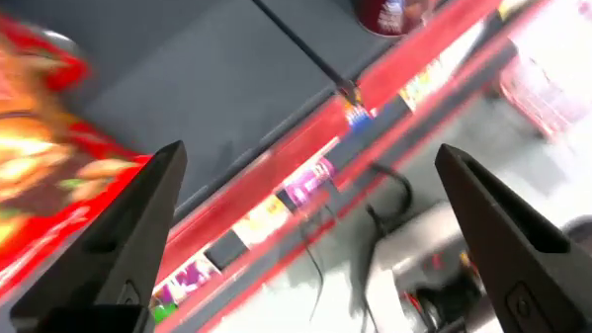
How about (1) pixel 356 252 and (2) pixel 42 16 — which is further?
(1) pixel 356 252

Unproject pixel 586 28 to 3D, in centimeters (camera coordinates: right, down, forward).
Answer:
(98.3, -46.9, 112.4)

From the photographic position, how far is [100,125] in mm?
284

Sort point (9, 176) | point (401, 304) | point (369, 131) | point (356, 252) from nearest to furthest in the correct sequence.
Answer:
point (9, 176)
point (369, 131)
point (401, 304)
point (356, 252)

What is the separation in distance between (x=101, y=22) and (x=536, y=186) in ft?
4.365

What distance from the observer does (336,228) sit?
43.66 inches

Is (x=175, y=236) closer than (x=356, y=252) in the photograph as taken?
Yes

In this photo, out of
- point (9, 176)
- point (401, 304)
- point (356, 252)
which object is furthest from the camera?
point (356, 252)

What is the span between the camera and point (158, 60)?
29.6cm

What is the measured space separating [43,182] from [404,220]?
1072mm

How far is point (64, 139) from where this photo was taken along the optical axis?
0.222 m

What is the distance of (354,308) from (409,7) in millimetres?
1030

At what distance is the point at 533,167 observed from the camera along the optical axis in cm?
114.9

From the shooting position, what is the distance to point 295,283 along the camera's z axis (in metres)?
1.092

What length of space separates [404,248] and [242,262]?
0.479 m

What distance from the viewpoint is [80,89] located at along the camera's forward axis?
296mm

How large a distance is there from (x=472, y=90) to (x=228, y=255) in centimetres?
99.1

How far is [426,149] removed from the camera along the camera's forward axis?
1166mm

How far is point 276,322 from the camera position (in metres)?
1.079

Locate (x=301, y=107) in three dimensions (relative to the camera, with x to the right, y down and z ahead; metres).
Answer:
(0.005, -0.049, 0.271)

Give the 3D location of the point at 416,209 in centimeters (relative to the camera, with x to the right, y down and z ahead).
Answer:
(41.5, 15.1, 112.6)

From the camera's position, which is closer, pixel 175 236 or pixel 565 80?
pixel 175 236

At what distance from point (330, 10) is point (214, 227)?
217mm
